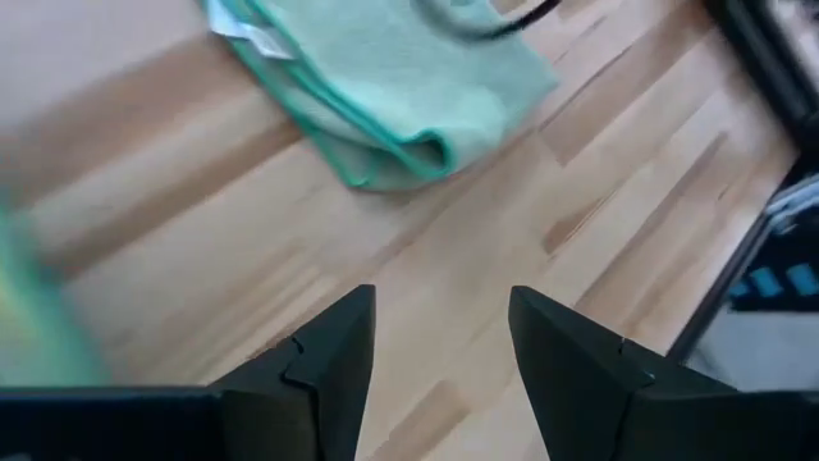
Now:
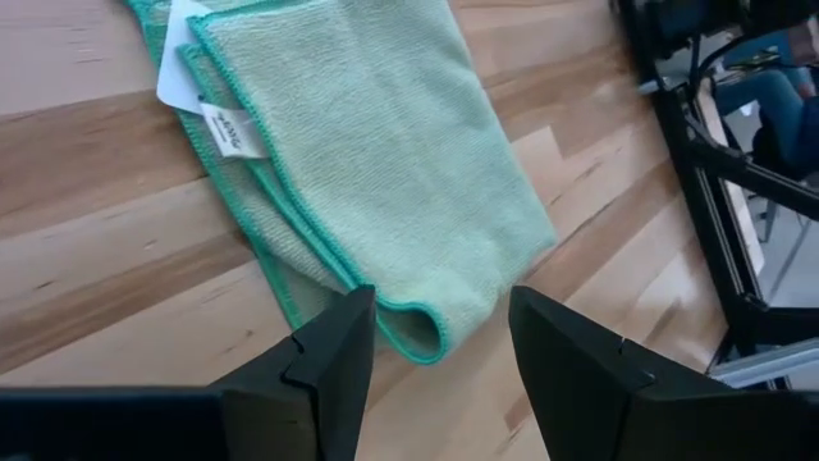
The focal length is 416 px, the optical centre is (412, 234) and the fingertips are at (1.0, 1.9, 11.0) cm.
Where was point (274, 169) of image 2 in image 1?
[305, 66]
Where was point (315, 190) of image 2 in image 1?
[338, 74]
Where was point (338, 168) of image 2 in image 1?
[352, 56]
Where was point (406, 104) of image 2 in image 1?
out of view
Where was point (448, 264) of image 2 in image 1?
[454, 108]
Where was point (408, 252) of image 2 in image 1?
[419, 104]
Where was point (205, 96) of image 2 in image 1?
[240, 19]
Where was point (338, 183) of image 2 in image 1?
[355, 67]
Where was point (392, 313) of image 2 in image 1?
[410, 145]
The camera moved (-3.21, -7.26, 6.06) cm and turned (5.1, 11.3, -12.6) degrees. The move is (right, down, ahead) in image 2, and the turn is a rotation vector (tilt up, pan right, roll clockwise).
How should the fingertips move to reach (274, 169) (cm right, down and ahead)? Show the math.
In image 1: (305, 66)
Lens distortion: small
Corrected for the turn = (305, 66) rotated by (-5.1, -11.3, 12.6) degrees = (256, 70)
Shift in y = 70 - 169 = -99 px
Pixels from centre = 70 - 234 = -164 px
Depth = (focal length * move down - pixels from centre * move ahead) / shift = (416 * (-7.26) - (-164) * 6.06) / (-99) = (-3020.16 - (-993.84)) / (-99) = -2026.32 / (-99) = 20.5 cm
Right of the camera = (x - centre x) * depth / focal length = (274 - 412) * 20.5 / 416 = -6.8 cm
Down from the camera = (y - centre y) * depth / focal length = (169 - 234) * 20.5 / 416 = -3.2 cm
Offset = (right, down, depth) - fingertips = (-6.8, -3.2, 20.5) - (1.0, 1.9, 11.0) = (-7.8, -5.1, 9.5) cm
Would closing now pinch that exact spot? no
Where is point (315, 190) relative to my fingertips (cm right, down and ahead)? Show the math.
In image 1: (338, 74)
Lens distortion: small
Corrected for the turn = (338, 74) rotated by (-5.1, -11.3, 12.6) degrees = (288, 87)
Shift in y = 87 - 190 = -103 px
Pixels from centre = 87 - 234 = -147 px
Depth = (focal length * move down - pixels from centre * move ahead) / shift = (416 * (-7.26) - (-147) * 6.06) / (-103) = (-3020.16 - (-890.82)) / (-103) = -2129.34 / (-103) = 20.7 cm
Right of the camera = (x - centre x) * depth / focal length = (315 - 412) * 20.7 / 416 = -4.8 cm
Down from the camera = (y - centre y) * depth / focal length = (190 - 234) * 20.7 / 416 = -2.2 cm
Offset = (right, down, depth) - fingertips = (-4.8, -2.2, 20.7) - (1.0, 1.9, 11.0) = (-5.8, -4.1, 9.7) cm
Would closing now pinch that exact spot? no
